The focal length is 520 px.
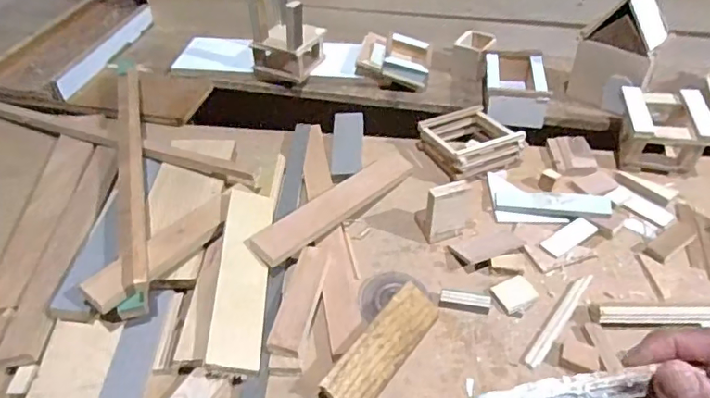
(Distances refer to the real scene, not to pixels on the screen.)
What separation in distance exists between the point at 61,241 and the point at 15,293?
0.09 m

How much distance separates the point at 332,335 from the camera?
1.898 feet

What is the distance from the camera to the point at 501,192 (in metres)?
0.74

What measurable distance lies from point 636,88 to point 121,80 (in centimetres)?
81.2

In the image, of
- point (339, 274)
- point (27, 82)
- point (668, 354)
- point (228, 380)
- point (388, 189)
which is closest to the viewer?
point (668, 354)

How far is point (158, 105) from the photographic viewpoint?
0.90m

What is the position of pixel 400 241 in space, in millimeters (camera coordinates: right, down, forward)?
(61, 56, 700)

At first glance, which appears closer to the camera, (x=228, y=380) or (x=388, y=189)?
(x=228, y=380)

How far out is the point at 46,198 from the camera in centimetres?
74.4

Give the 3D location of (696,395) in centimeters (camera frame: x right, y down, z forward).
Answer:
(13.7, 7.9, 20.9)

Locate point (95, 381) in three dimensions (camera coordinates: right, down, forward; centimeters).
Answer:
(-27.1, 19.1, 54.6)

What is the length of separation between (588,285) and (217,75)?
72.5 centimetres

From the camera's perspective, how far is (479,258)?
65.2 centimetres

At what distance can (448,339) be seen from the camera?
59.7 cm

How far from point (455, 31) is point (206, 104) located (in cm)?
49.2

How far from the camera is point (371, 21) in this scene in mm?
998

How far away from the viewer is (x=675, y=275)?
64.9 cm

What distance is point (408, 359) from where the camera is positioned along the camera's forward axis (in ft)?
1.87

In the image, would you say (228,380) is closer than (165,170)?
Yes

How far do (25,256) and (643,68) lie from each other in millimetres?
914

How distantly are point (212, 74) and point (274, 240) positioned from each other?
48.0 centimetres

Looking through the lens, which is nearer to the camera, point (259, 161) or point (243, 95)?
point (259, 161)

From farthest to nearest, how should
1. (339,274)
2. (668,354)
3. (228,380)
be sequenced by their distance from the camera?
1. (339,274)
2. (228,380)
3. (668,354)
